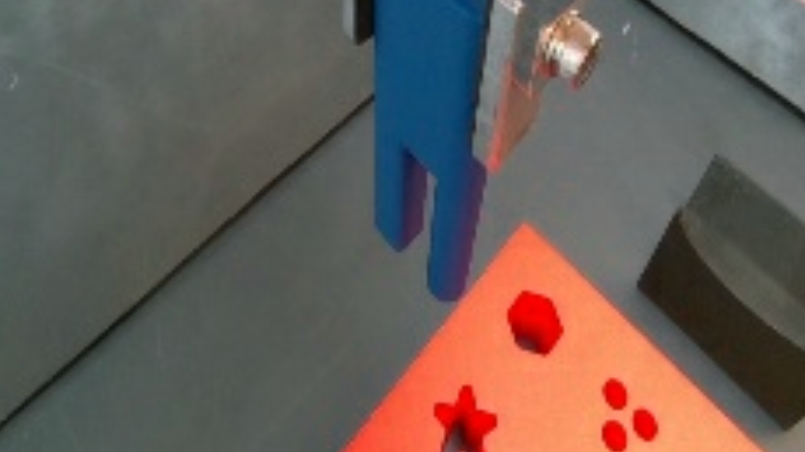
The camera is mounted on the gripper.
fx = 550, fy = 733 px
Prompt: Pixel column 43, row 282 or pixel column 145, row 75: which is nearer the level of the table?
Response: Pixel column 43, row 282 is lower.

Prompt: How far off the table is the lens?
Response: It's 36.9 cm up.

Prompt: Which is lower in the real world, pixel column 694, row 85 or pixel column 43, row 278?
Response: Pixel column 694, row 85 is lower.

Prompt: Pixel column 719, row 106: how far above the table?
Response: It's 0.0 cm up.

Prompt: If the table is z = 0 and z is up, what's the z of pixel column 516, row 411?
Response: It's 5.0 cm up.

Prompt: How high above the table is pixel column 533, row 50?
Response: Its height is 29.2 cm.

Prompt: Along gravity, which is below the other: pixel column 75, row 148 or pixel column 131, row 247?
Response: It's pixel column 131, row 247.

